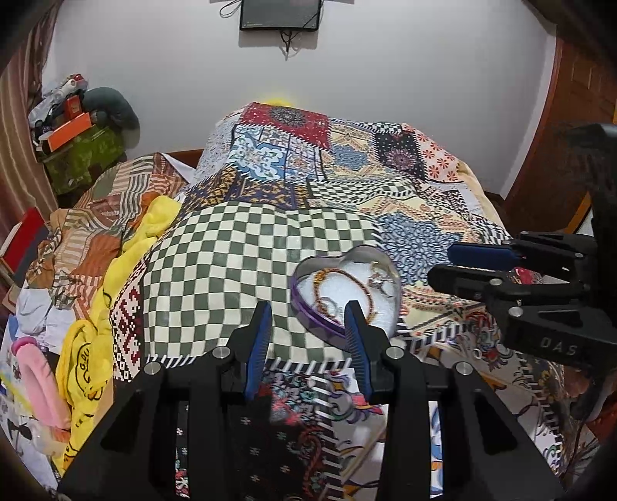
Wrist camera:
- Compute the depth of point (423, 382) in camera coordinates.
- That's 61 mm.
- Tell me which of point (221, 349) and point (466, 125) sits nearer to the lens.
- Point (221, 349).
- Say whether point (191, 200) sits closer to the lens than point (314, 323) does.
- No.
- Along the viewing direction, how far away is point (478, 388)?
- Roughly 52 mm.
- Distance of point (231, 268) from the lens?
- Looks like 214 mm.
